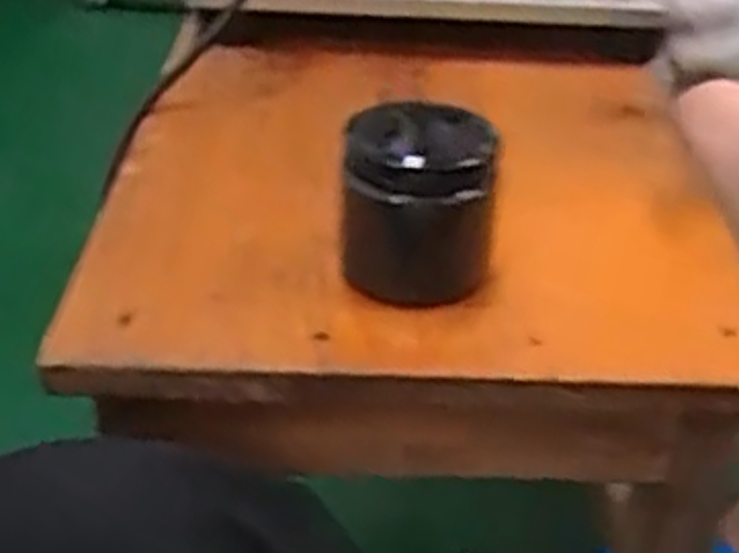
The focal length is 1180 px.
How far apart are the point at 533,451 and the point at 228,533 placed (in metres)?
0.132

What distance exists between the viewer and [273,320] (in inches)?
18.83

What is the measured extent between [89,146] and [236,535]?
1.778 meters

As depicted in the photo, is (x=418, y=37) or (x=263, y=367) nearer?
(x=263, y=367)

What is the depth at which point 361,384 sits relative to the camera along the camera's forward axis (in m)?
0.461

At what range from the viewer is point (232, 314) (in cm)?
48.4

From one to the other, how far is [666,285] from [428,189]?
0.124m

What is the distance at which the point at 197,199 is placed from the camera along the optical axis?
0.584 metres

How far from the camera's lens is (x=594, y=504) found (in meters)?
0.929

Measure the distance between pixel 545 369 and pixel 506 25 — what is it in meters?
0.352

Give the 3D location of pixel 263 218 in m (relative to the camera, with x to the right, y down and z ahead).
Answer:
(-0.050, -0.027, 0.564)

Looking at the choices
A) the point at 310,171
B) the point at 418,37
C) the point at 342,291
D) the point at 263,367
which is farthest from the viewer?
the point at 418,37

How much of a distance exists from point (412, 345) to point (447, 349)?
0.014 meters

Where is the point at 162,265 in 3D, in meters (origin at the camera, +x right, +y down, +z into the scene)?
(-0.091, -0.005, 0.528)

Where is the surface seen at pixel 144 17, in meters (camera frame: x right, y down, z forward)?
(-0.399, -0.460, 2.151)

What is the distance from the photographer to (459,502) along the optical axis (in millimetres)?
983

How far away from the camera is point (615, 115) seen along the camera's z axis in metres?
0.676

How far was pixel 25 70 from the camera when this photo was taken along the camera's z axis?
214.7 centimetres

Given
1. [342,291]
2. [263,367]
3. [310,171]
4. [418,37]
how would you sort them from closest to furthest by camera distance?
[263,367] → [342,291] → [310,171] → [418,37]

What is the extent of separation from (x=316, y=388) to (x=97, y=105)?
1.776 metres

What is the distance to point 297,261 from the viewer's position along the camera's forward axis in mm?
523

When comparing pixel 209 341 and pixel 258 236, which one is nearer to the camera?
pixel 209 341

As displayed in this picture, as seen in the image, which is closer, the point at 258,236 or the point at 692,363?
the point at 692,363
